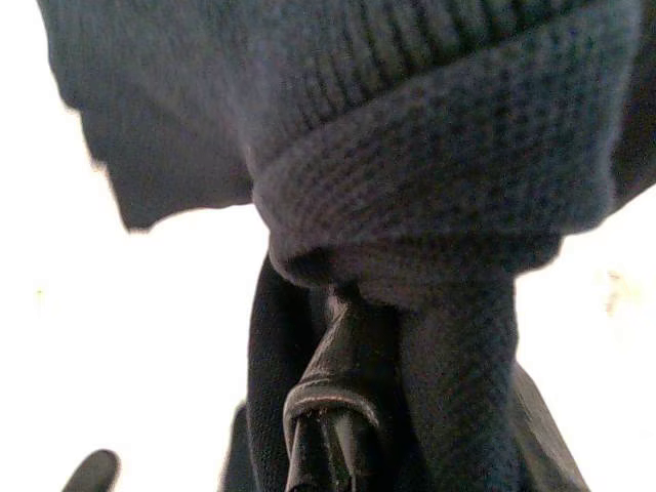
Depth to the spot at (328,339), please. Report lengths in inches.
2.6
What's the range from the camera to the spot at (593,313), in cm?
75.2
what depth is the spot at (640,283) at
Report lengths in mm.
782
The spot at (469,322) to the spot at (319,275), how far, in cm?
2.3
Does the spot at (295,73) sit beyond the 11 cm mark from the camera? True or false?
False
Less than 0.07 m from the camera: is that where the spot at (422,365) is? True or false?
True
